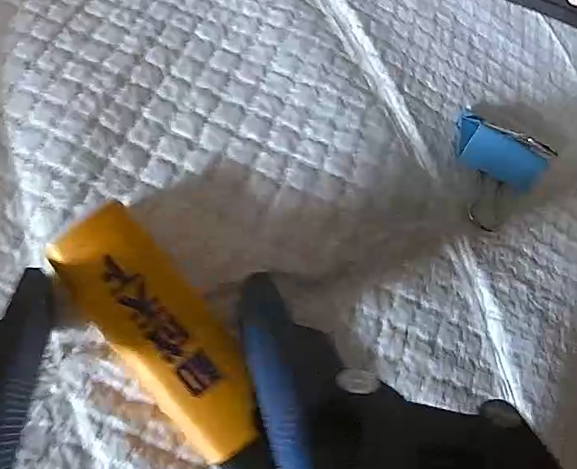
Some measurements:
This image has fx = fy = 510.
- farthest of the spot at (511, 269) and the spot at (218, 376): The spot at (511, 269)
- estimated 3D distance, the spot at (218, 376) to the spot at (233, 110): 79 millimeters
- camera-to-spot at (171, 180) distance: 137 millimeters
